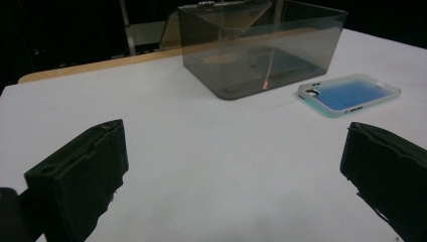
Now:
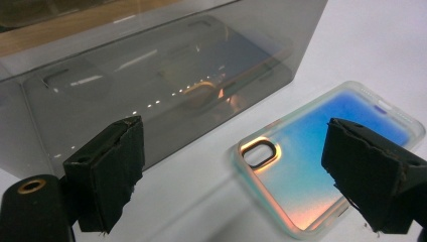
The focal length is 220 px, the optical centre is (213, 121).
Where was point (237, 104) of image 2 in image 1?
[297, 73]
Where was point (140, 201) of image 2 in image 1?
[255, 102]
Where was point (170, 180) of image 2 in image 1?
[267, 98]
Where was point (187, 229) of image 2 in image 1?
[279, 110]
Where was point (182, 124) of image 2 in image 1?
[275, 72]
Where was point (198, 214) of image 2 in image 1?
[283, 107]
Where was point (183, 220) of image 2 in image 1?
[276, 108]
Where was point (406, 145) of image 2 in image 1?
[390, 97]
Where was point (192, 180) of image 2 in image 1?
[278, 99]
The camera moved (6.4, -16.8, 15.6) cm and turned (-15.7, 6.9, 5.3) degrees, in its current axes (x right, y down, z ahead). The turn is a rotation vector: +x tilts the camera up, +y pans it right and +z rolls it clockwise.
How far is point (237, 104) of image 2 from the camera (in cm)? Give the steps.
Same point in image 1: (297, 73)
Lens distortion: small
Without the rotation = (297, 73) rotated by (15.7, -6.9, -5.3) degrees = (267, 0)
Disparity in y = 0 - 104 = -104 px
Pixels from centre = 0 - 121 = -121 px
Depth = (focal length · move down - pixels from centre · move ahead) / disparity = (220 · (-16.8) - (-121) · 15.6) / (-104) = (-3696 - (-1887.6)) / (-104) = -1808.4 / (-104) = 17.4 cm
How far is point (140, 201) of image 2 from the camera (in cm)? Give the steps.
Same point in image 1: (255, 102)
Lens distortion: small
Without the rotation = (255, 102) rotated by (15.7, -6.9, -5.3) degrees = (225, 36)
Disparity in y = 36 - 201 = -165 px
Pixels from centre = 36 - 121 = -85 px
Depth = (focal length · move down - pixels from centre · move ahead) / disparity = (220 · (-16.8) - (-85) · 15.6) / (-165) = (-3696 - (-1326)) / (-165) = -2370 / (-165) = 14.4 cm
